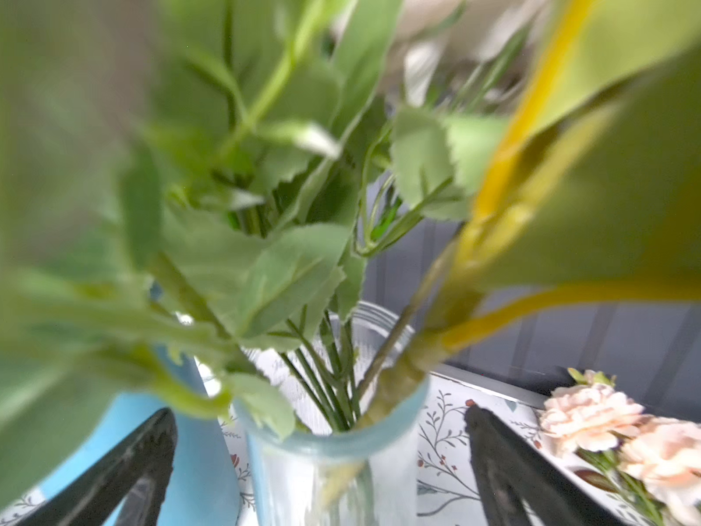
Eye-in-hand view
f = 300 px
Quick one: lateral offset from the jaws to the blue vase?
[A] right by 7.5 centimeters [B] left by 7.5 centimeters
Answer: [B] left by 7.5 centimeters
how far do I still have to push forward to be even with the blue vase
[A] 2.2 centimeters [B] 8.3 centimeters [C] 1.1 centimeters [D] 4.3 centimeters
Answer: [D] 4.3 centimeters
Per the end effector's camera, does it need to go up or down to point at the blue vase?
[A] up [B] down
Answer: [B] down
